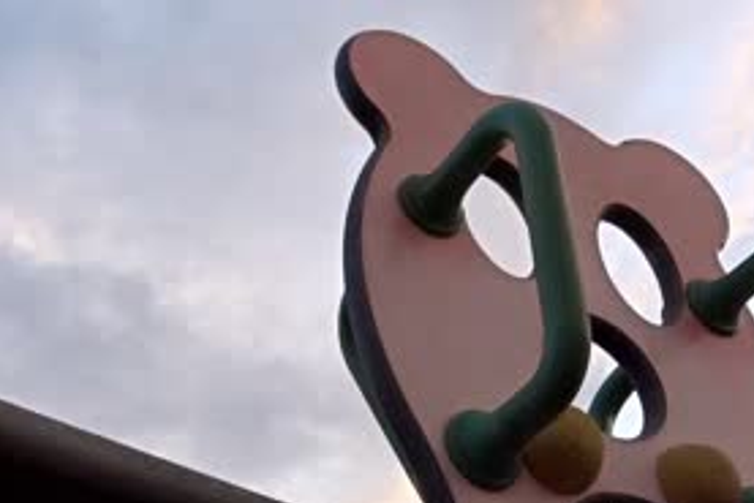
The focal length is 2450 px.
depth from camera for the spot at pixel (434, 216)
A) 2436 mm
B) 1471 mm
B) 1471 mm
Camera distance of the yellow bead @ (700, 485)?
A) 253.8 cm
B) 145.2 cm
B) 145.2 cm
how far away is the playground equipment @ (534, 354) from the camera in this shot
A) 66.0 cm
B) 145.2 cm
B) 145.2 cm
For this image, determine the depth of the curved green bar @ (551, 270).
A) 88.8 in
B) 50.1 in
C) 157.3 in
B) 50.1 in
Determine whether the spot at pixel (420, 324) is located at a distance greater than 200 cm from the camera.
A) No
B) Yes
A) No
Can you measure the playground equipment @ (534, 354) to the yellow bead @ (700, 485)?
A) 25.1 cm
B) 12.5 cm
B) 12.5 cm
